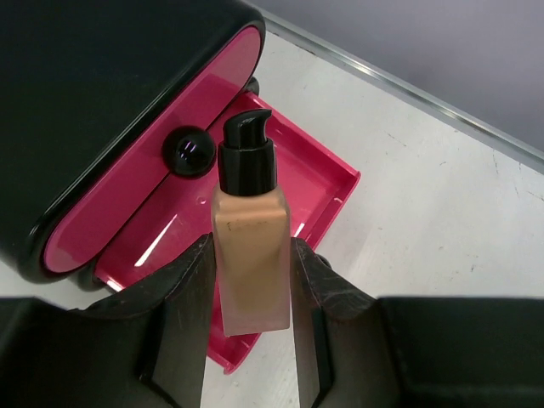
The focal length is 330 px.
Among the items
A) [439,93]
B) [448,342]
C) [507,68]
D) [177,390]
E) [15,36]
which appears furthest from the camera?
[439,93]

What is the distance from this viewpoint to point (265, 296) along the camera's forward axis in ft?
0.480

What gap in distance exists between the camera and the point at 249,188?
131mm

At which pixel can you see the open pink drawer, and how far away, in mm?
[327,183], 291 mm

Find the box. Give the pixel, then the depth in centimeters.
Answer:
(102, 85), 15.7 centimeters

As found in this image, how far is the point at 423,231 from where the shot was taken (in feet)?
1.138

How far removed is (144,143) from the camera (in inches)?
6.51

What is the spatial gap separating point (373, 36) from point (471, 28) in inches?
4.18

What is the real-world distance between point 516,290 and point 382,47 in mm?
317

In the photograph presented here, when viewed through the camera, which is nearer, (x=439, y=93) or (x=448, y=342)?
(x=448, y=342)

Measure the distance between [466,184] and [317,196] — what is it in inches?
7.74

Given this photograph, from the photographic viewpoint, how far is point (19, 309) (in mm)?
36

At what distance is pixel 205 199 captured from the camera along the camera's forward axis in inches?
10.54

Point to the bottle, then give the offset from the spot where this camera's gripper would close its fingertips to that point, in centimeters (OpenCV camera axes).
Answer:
(252, 217), offset (0.0, -1.3, -2.1)

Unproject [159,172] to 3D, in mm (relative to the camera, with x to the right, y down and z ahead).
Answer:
(-62, -20, 194)

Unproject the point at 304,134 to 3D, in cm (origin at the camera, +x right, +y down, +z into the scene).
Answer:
(3.1, -5.7, 26.2)

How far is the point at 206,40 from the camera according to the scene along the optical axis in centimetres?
17.3

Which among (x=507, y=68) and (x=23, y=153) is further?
(x=507, y=68)

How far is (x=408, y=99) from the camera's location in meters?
0.405

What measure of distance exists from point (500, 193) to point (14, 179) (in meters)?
0.435
